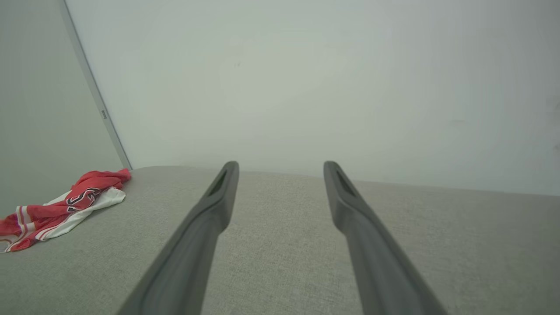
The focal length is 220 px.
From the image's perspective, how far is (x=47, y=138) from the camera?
725 millimetres

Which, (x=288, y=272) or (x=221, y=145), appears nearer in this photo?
(x=288, y=272)

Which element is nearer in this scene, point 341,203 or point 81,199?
point 341,203

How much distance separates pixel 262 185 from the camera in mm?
449

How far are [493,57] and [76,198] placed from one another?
886 mm

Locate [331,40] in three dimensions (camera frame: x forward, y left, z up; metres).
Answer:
(0.515, -0.127, 0.280)

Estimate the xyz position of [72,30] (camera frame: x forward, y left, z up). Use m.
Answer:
(0.772, 0.802, 0.482)

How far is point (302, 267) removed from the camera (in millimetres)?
251

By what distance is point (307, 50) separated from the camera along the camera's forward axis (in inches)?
21.30

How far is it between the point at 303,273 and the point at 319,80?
1.531 ft

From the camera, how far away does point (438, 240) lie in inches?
10.30

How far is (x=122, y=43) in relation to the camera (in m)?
0.742

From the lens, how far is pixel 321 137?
617mm

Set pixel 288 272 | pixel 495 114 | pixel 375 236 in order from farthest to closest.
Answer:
pixel 495 114
pixel 288 272
pixel 375 236

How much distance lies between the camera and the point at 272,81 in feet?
1.982

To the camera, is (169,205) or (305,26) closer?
(169,205)

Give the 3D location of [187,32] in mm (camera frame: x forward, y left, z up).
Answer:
(639, 280, 376)

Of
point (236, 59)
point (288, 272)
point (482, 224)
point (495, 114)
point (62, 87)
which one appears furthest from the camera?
point (62, 87)

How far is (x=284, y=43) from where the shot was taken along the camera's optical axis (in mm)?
556

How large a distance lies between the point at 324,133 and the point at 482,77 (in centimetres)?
36.7

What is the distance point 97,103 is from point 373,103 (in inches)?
42.09

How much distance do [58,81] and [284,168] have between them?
0.889 metres

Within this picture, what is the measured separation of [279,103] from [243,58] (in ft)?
0.537
